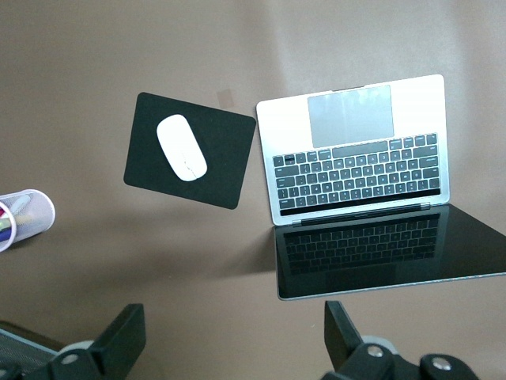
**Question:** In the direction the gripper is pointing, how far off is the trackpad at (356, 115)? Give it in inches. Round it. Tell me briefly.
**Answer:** Around 14 inches to go.

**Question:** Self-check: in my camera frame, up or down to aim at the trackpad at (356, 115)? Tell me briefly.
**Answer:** The answer is up.

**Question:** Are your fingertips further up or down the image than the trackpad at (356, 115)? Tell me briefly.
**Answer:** In the image, the fingertips appear further down.

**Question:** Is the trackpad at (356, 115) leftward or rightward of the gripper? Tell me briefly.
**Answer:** Right, that's it.

